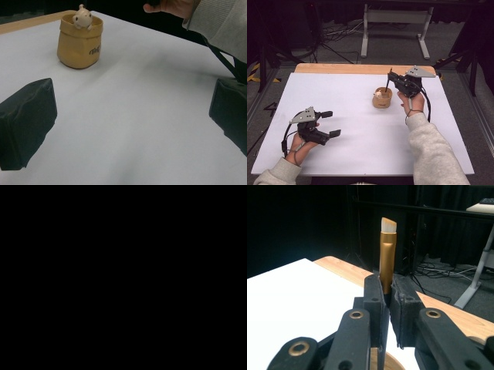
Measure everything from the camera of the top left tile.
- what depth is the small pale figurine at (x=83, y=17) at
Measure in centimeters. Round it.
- 25 cm
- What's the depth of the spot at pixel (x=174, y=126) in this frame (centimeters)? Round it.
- 24 cm
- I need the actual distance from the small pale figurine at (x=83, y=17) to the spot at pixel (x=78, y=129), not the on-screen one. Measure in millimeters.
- 164 mm
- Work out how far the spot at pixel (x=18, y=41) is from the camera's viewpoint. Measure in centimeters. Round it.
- 35 cm
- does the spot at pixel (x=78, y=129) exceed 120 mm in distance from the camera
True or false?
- true
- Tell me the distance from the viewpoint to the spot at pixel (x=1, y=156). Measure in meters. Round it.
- 0.06 m
